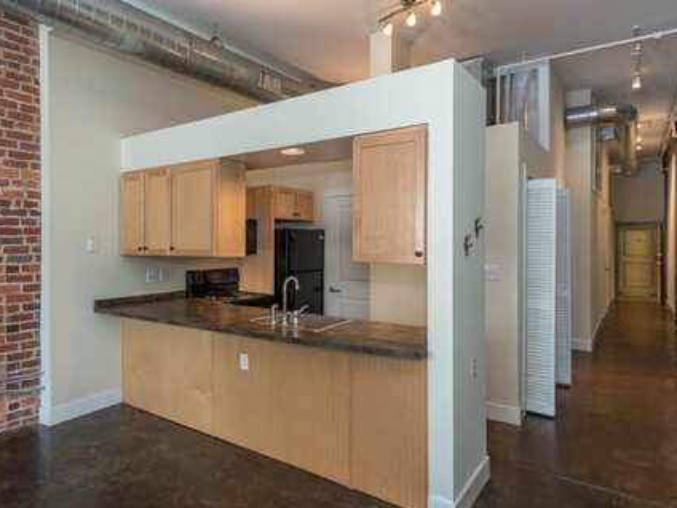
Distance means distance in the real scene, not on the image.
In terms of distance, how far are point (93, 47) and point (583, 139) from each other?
20.7ft

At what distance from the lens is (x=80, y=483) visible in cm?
281

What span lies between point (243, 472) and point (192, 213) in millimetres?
1895

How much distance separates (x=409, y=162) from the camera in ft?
8.67

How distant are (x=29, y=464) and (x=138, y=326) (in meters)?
1.29

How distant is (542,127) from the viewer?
17.5 ft

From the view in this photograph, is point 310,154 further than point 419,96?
Yes

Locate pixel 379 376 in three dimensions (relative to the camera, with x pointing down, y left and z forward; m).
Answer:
(0.68, -0.21, 2.80)

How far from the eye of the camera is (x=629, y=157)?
8621mm

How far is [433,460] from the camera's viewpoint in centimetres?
262

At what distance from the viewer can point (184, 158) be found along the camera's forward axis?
12.2 feet

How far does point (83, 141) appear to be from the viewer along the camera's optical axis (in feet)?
12.3

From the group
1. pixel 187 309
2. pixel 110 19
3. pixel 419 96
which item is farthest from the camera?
pixel 187 309

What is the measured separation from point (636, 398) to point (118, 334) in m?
4.75

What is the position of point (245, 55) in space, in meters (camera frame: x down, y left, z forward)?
(-2.00, 0.95, 4.67)

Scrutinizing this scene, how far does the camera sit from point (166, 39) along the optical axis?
11.5ft

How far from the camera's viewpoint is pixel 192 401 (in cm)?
367

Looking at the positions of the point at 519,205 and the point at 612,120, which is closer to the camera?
the point at 519,205

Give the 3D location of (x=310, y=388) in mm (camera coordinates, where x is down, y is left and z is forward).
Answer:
(842, 190, 3063)

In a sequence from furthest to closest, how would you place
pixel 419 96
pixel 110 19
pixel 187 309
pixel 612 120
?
1. pixel 612 120
2. pixel 187 309
3. pixel 110 19
4. pixel 419 96

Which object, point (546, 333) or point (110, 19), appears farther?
point (546, 333)

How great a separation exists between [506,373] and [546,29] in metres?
3.04

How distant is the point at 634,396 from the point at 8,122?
589cm
